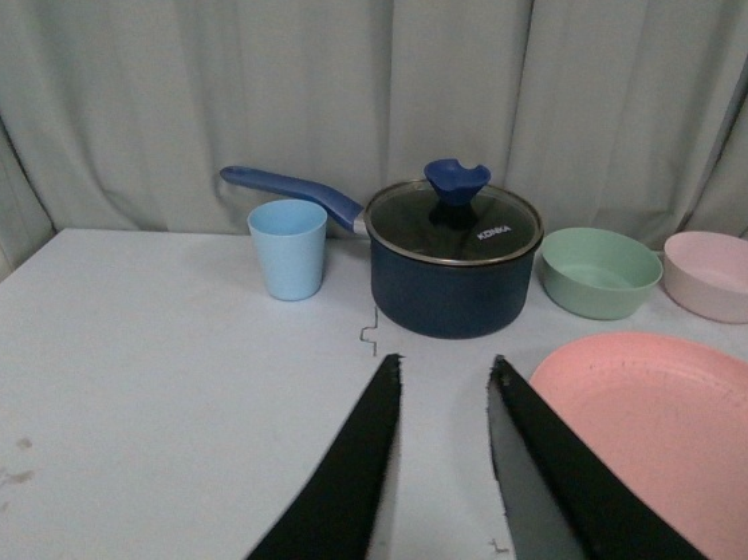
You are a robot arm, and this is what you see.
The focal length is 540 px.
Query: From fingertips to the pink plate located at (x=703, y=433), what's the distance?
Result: Distance is 395 millimeters.
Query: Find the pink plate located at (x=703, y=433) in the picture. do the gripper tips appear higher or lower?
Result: The gripper tips are higher in the picture.
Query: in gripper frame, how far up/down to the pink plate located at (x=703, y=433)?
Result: Move 253 millimeters down.
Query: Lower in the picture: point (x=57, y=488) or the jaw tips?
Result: Point (x=57, y=488) is lower in the picture.
